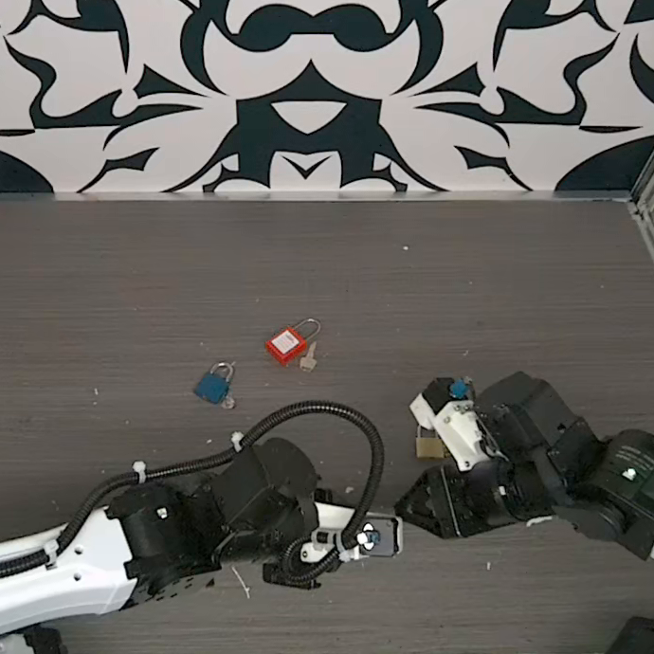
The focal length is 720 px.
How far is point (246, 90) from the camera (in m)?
1.124
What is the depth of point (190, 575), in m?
0.561
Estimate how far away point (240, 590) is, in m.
0.838
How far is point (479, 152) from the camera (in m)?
1.236
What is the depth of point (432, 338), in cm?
105.2
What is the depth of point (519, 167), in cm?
125.9
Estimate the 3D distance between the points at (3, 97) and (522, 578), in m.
0.997
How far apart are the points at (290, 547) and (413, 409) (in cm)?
19.2
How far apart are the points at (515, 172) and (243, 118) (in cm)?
49.3
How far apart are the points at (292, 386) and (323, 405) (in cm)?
46.5
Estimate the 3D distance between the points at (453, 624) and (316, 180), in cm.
73.5
